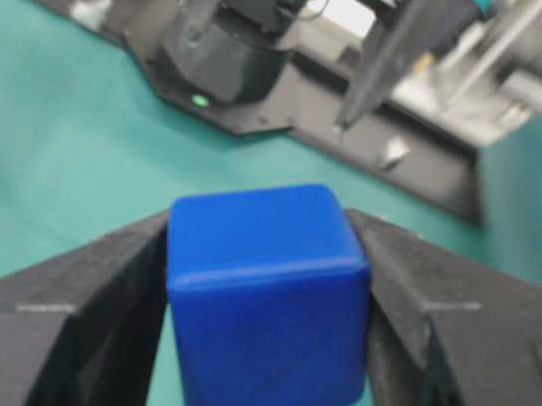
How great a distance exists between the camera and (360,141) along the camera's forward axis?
28.38 inches

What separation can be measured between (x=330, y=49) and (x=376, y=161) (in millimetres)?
207

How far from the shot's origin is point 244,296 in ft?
0.394

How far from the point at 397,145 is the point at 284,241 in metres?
0.636

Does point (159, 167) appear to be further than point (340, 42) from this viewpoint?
No

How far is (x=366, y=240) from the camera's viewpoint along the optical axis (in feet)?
0.442

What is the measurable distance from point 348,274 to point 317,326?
0.041 ft

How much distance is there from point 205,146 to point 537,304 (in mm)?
525

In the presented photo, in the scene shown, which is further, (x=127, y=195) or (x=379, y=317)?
(x=127, y=195)

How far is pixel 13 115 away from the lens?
0.521m

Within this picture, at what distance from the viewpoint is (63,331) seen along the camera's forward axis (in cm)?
8.7

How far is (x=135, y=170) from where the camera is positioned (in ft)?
1.801

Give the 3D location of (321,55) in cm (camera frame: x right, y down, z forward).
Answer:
(6.0, -17.3, 76.2)

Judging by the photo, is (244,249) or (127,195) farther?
(127,195)

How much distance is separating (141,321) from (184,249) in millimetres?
18

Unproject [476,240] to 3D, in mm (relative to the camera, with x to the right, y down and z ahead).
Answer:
(228, 42, 722)

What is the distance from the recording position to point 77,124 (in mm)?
547

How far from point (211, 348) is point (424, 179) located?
642 mm

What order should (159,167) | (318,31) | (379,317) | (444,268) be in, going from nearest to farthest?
(444,268) → (379,317) → (159,167) → (318,31)

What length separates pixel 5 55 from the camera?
55.2 cm

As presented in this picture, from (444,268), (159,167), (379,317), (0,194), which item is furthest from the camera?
(159,167)

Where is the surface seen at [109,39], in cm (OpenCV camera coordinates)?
(-15.4, -15.6, 61.7)

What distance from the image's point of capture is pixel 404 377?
0.389 ft
